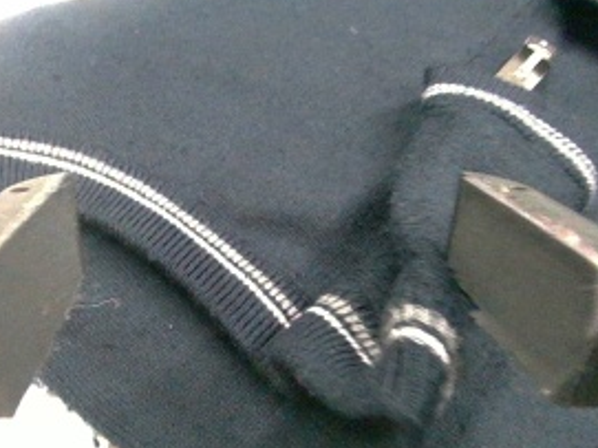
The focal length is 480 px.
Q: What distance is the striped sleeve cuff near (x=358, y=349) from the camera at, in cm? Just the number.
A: 11.5
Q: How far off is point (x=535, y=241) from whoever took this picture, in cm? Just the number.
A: 8.6
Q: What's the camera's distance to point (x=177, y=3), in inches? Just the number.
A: 9.4
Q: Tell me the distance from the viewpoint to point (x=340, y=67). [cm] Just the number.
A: 24.1
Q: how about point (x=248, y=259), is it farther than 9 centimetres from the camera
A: Yes.
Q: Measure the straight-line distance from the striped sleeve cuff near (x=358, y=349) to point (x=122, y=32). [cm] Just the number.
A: 18.1
